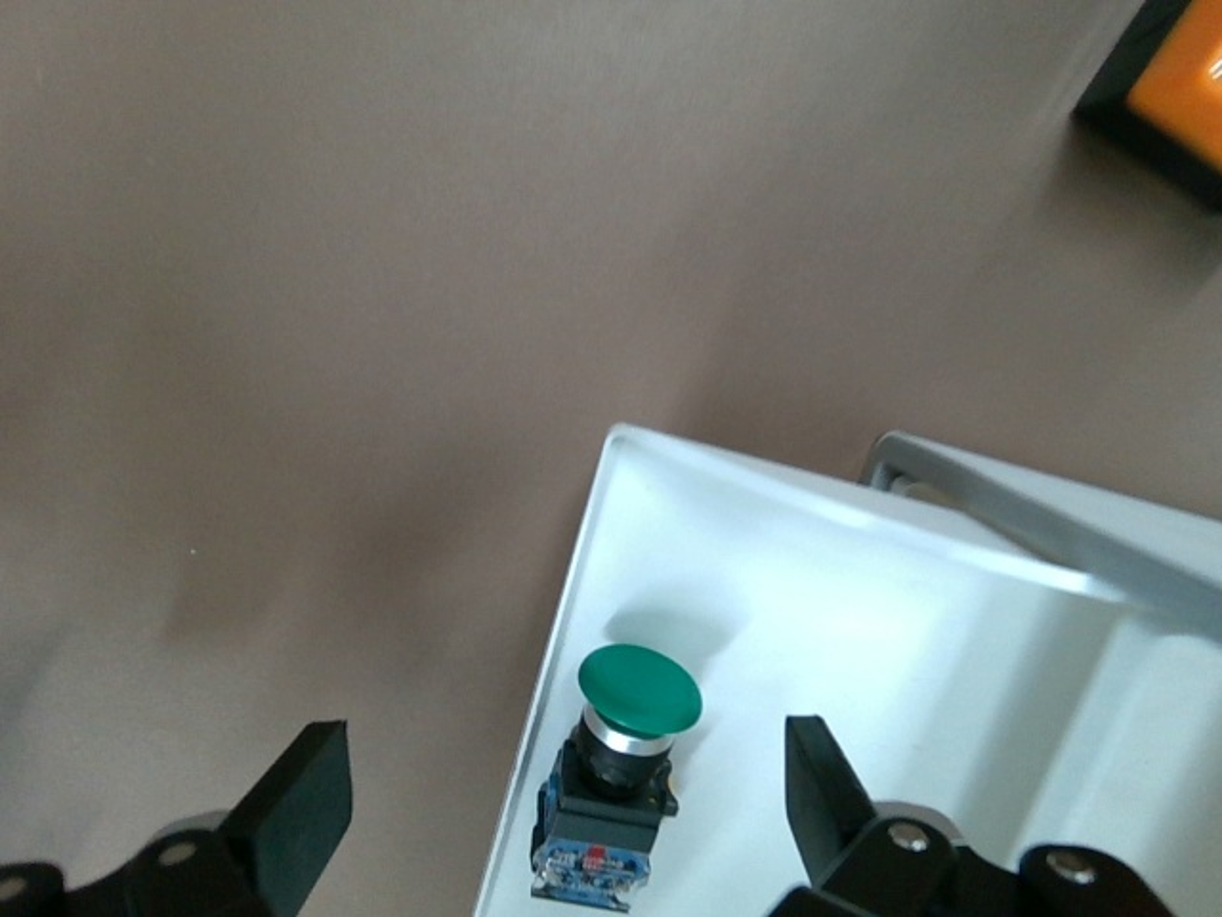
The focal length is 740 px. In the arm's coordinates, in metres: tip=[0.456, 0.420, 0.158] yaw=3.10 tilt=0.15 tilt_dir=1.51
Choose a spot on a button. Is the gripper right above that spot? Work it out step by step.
Button: at (619, 765)
Spot straight below the gripper: (578, 593)
Error right in the image: about 0.012 m
Error up in the image: about -0.045 m
Image right, in the arm's axes = (cos(yaw), sin(yaw)) = (cos(3.10), sin(3.10)) = (-0.999, 0.042)
Image up, in the arm's axes = (-sin(yaw), cos(yaw)) = (-0.042, -0.999)
Move = error right * image right + error up * image up = 0.012 * (-0.999, 0.042) + (-0.045) * (-0.042, -0.999) = (-0.010, 0.045) m
New position = tip + move = (0.456, 0.420) + (-0.010, 0.045) = (0.446, 0.465) m
Length of the move = sqrt((-0.010)^2 + 0.045^2) = 0.046 m
Lined up (within 0.02 m)? 0.046 >= 0.02, so no
